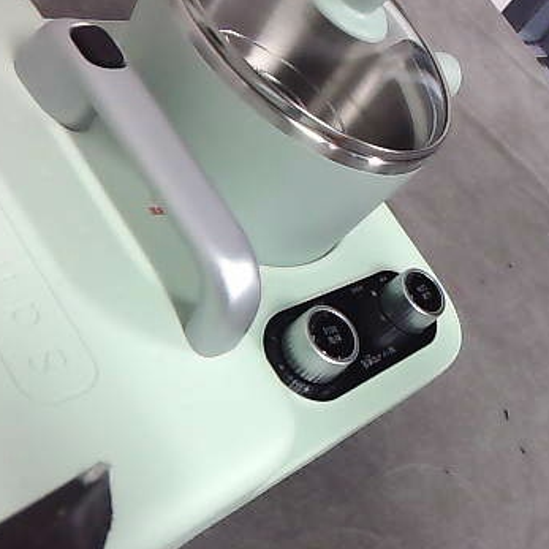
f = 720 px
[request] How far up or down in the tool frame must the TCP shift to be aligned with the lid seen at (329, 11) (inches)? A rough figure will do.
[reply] up: 3 inches
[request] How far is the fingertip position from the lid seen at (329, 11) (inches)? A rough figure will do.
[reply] 10 inches
